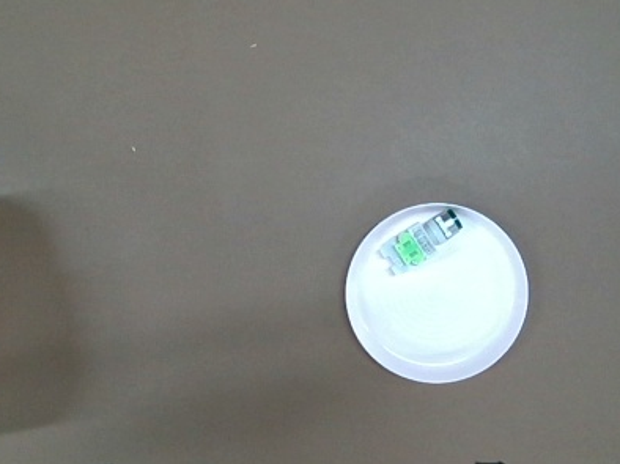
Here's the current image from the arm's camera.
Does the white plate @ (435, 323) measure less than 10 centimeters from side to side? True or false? False
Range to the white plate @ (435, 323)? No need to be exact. Approx. 64 centimeters
